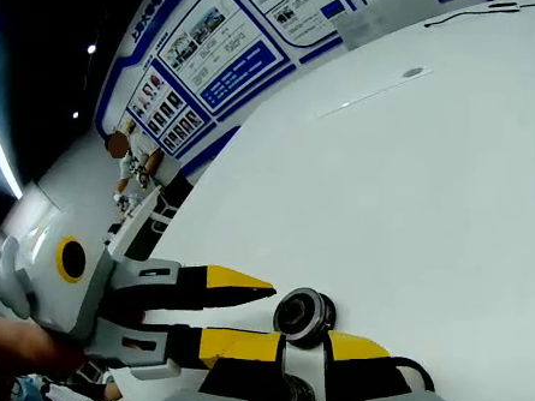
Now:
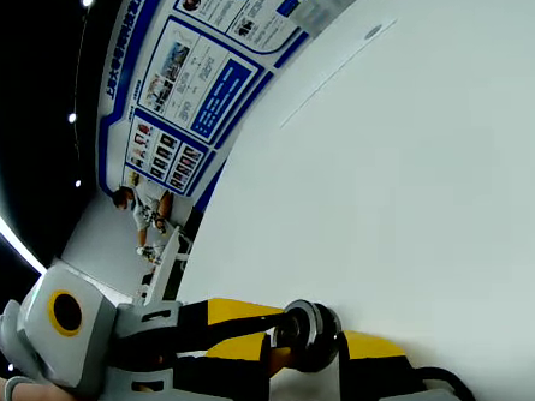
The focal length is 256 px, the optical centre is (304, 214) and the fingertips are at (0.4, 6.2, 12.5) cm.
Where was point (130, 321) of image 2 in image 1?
[127, 273]
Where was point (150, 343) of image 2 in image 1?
[145, 298]
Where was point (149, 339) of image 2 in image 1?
[145, 293]
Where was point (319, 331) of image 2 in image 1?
[321, 317]
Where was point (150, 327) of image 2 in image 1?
[148, 282]
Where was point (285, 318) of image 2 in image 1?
[290, 301]
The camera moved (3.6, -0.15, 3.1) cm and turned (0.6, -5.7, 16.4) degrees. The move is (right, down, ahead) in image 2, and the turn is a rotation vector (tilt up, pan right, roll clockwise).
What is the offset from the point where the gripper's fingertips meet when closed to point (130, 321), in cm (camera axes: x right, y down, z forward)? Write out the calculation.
Match in image 1: (127, 273)
Lens distortion: too large to triangulate
Estimated depth ≈ 13.7 cm
Right of the camera ≈ -12.1 cm
Down from the camera ≈ 7.5 cm
From the fingertips = (right, down, depth) − fingertips = (-12.1, 7.5, 13.7) − (0.4, 6.2, 12.5) = (-12.5, 1.3, 1.2) cm
Is that point where the fingertips would close? no
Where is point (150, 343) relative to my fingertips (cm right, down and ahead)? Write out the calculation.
Match in image 1: (145, 298)
Lens distortion: too large to triangulate
Estimated depth ≈ 13.4 cm
Right of the camera ≈ -10.4 cm
Down from the camera ≈ 8.8 cm
From the fingertips = (right, down, depth) − fingertips = (-10.4, 8.8, 13.4) − (0.4, 6.2, 12.5) = (-10.8, 2.6, 0.9) cm
Is that point where the fingertips would close? no
